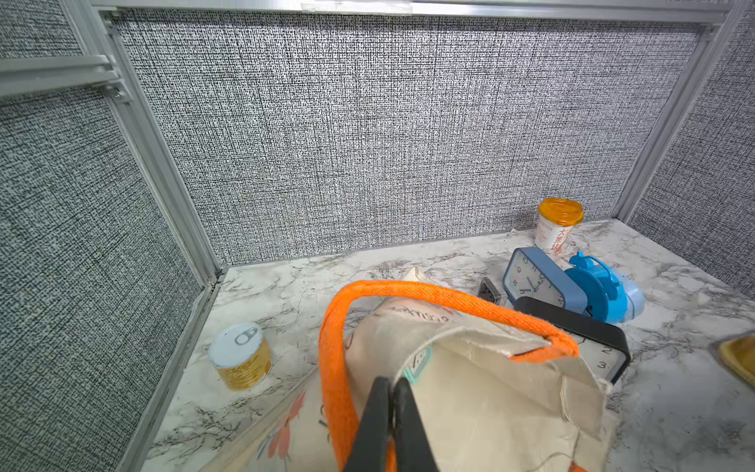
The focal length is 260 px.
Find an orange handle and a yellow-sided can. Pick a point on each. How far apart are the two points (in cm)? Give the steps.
Orange handle: at (454, 300), depth ≈ 17.1 cm
Yellow-sided can: at (240, 351), depth ≈ 38.3 cm
Gap across the image ≈ 28.1 cm
Depth gap = 38.3 − 17.1 = 21.2 cm
Distance = √(gap across the image² + depth gap²) = √(28.1² + 21.2²) = 35.2 cm
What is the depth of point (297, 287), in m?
0.56
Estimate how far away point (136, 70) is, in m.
0.44
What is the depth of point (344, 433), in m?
0.09
